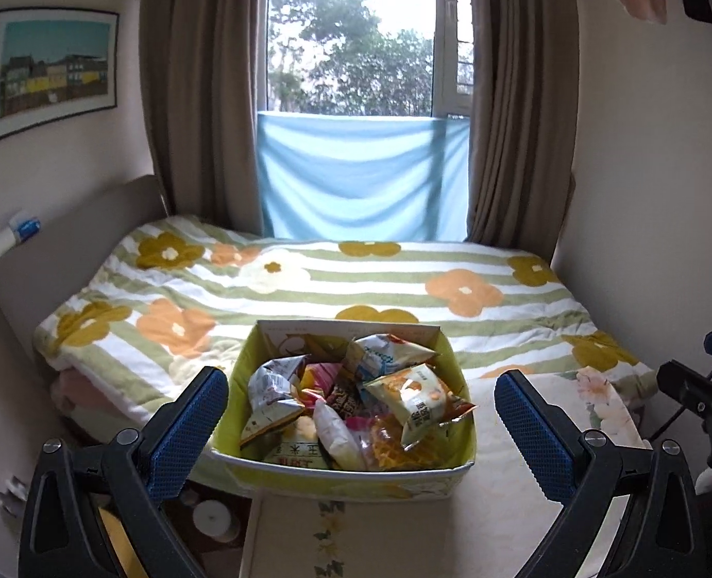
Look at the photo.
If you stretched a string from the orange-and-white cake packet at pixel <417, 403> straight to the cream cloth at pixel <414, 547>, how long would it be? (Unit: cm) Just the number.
20.5
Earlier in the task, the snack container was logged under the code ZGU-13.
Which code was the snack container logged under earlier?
It was logged under the code ZGU-13.
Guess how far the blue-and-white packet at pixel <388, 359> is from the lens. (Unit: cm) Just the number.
45.8
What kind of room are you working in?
You are working in a bedroom.
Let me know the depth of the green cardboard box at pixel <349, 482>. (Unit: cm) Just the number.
30.6
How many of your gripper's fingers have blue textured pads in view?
Two fingers with blue textured pads are in view.
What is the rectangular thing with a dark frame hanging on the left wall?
A framed picture
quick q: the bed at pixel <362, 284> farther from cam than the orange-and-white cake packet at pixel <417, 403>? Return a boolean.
true
